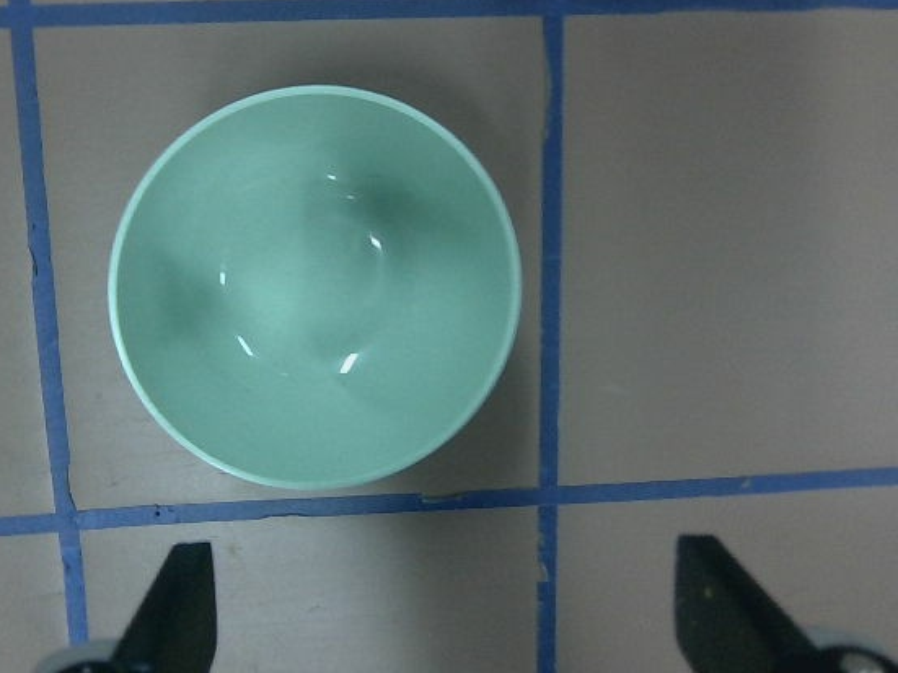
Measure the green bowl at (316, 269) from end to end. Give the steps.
Physical size: about 15.1 cm
Edge pixels: (110, 287), (519, 287)
Size in pixels = 519 - 110 = 409 px
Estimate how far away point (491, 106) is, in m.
0.352
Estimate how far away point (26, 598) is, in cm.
37.8
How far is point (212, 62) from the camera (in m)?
0.343
